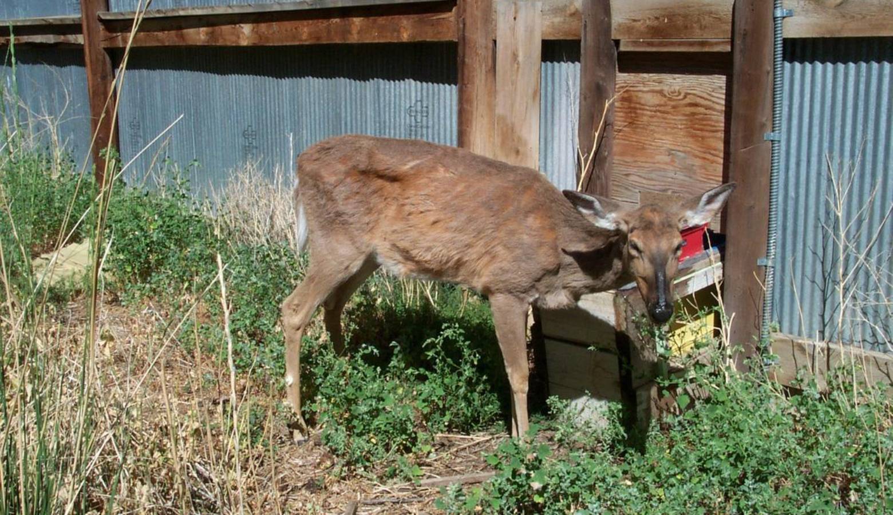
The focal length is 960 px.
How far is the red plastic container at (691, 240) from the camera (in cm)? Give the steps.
Edge pixels: (706, 224), (679, 261)
Actual span ≈ 28.4 cm
Apparent span = √((706 - 679)² + (261 - 224)²) = 46 px
Depth = focal length × actual span / apparent span = 960 × 28.4 / 46 = 592.7 cm
